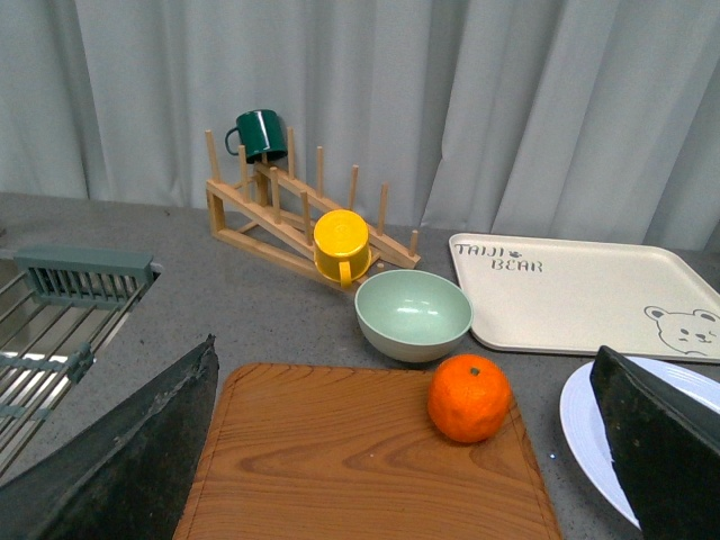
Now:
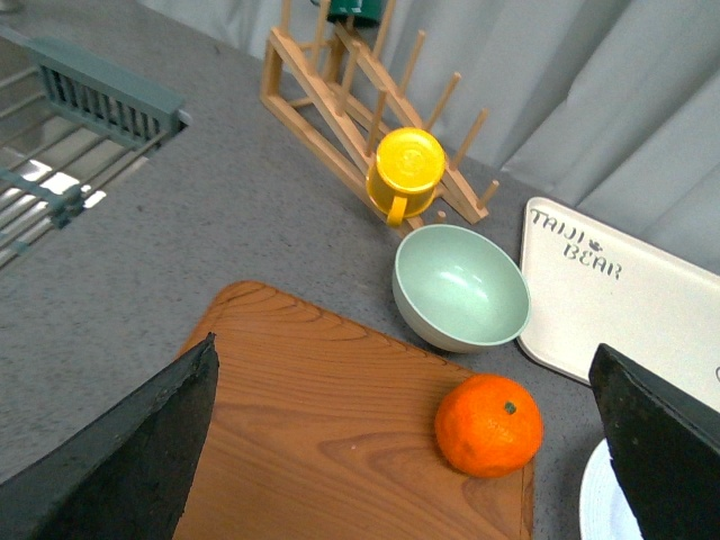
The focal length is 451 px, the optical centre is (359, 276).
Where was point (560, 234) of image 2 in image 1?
[484, 255]
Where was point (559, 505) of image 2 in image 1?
[555, 446]
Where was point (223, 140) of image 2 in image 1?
[192, 273]
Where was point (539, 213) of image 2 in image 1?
[462, 245]
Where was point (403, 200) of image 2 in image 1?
[346, 264]
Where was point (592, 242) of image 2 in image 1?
[511, 252]
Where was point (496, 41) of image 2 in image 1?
[375, 135]
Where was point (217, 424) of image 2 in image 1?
[256, 472]
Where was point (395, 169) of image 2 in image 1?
[332, 243]
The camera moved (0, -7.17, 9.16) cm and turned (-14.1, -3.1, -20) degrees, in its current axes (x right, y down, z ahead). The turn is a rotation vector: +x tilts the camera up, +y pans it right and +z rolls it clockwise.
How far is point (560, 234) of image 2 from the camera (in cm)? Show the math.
In image 1: (484, 255)
Lens distortion: small
Without the rotation = (484, 255) rotated by (14.1, 3.1, 20) degrees = (534, 193)
Parallax in y = 193 - 234 = -41 px
Pixels from centre = 193 - 276 = -83 px
Depth = (focal length · move down - pixels from centre · move ahead) / parallax = (451 · (-7.17) - (-83) · 9.16) / (-41) = (-3233.67 - (-760.28)) / (-41) = -2473.39 / (-41) = 60.3 cm
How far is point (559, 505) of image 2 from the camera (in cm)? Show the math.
In image 1: (555, 446)
Lens distortion: small
Without the rotation = (555, 446) rotated by (14.1, 3.1, 20) degrees = (520, 388)
Parallax in y = 388 - 505 = -117 px
Pixels from centre = 388 - 276 = 112 px
Depth = (focal length · move down - pixels from centre · move ahead) / parallax = (451 · (-7.17) - 112 · 9.16) / (-117) = (-3233.67 - 1025.92) / (-117) = -4259.59 / (-117) = 36.4 cm
